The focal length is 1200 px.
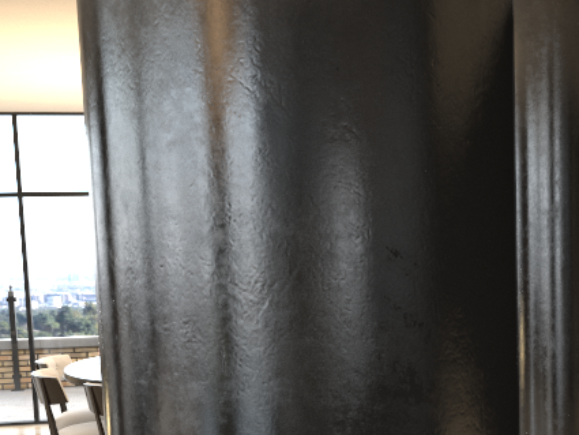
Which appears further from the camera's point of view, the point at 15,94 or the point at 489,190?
the point at 15,94

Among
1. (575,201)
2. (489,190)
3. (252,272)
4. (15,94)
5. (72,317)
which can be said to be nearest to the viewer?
(252,272)

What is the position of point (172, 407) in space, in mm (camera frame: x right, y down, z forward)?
(-202, 324, 2084)

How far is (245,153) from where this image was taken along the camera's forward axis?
2072mm

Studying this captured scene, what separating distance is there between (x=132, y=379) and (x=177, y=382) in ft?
0.30

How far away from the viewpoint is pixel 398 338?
2.14m

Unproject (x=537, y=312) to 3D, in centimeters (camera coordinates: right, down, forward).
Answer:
(122, 46, 585)

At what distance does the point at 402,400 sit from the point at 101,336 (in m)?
0.55

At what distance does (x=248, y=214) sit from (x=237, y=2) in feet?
1.12

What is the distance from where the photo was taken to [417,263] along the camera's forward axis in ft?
7.11

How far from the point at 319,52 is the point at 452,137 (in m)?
0.30

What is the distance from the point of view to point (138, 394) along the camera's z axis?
2118 millimetres

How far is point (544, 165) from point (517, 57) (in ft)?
1.76

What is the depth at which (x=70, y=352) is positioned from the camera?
11.1m

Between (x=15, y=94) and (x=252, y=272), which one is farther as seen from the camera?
(x=15, y=94)

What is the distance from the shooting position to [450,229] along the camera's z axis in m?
2.21

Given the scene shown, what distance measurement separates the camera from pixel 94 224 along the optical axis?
2.21 metres

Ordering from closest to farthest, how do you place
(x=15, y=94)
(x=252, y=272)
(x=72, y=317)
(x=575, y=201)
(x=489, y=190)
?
(x=252, y=272) → (x=489, y=190) → (x=575, y=201) → (x=15, y=94) → (x=72, y=317)

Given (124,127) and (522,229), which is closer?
(124,127)

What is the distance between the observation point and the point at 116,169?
2135 millimetres

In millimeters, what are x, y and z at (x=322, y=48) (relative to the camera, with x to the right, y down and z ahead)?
(58, -279, 2098)

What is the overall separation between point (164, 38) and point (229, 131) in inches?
7.1

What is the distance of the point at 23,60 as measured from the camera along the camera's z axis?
802 cm
